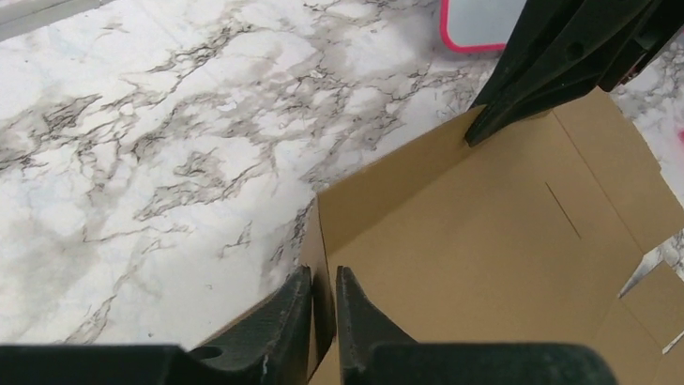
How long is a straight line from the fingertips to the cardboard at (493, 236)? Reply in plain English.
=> Measured from the fingertips, the cardboard is 18.7 cm away.
